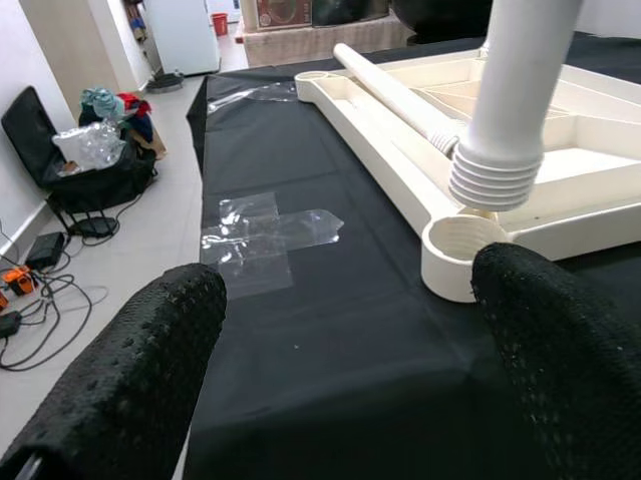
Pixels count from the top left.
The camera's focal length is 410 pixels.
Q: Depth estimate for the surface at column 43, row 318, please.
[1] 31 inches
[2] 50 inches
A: [2]
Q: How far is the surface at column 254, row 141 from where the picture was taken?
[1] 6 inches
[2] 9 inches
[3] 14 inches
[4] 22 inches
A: [4]
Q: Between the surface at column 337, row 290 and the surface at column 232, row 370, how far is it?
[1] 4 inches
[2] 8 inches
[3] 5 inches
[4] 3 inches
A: [1]
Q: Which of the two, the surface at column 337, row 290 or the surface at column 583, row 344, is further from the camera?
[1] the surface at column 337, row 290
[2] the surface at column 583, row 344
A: [1]
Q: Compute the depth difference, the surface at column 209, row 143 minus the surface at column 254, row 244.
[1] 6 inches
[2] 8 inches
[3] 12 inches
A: [2]
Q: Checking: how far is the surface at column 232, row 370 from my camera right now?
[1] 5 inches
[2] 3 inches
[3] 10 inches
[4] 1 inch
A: [3]
